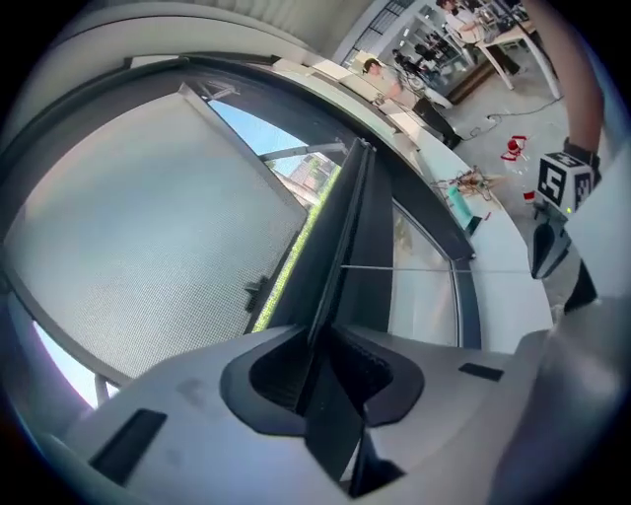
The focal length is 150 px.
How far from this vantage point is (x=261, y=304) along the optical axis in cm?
43.0

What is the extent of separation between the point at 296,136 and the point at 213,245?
426 millimetres

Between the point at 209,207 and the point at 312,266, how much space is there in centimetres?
43.1

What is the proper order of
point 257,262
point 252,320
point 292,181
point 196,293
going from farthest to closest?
point 292,181, point 257,262, point 252,320, point 196,293

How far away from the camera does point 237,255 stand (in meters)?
0.417

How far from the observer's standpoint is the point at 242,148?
1.476 feet

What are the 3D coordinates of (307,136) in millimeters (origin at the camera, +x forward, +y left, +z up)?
(404, 39, 362)

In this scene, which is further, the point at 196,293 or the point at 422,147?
the point at 422,147

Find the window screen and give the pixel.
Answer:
(148, 226)

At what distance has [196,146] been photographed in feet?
1.138

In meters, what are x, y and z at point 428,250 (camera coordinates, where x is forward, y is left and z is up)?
(0.568, -0.475, 0.005)

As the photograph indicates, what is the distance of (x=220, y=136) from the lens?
406 mm

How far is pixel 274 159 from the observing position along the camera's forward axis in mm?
481

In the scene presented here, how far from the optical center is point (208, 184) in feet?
1.240

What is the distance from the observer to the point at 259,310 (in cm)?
42.0

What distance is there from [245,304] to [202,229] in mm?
250

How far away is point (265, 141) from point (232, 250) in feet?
1.295

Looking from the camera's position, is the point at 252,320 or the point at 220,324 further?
the point at 252,320
